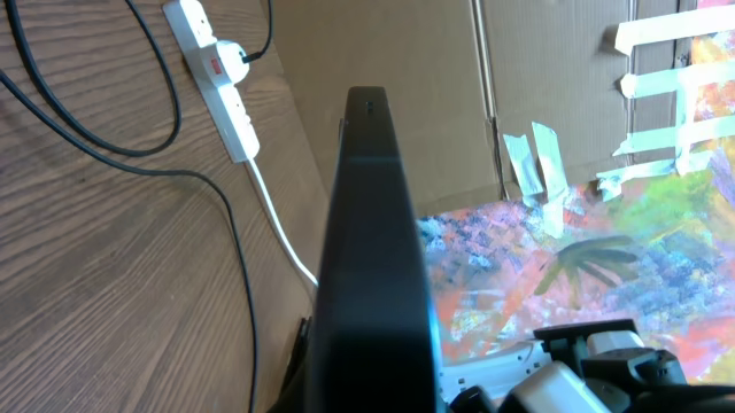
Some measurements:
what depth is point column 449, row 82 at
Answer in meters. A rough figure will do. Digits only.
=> 0.84
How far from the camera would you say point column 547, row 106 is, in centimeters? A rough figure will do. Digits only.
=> 86
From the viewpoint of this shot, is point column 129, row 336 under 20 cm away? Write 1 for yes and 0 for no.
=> 0
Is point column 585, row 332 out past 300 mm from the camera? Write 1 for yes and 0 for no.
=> 1
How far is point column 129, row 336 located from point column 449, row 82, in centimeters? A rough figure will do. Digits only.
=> 77
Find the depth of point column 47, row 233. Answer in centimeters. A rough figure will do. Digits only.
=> 24
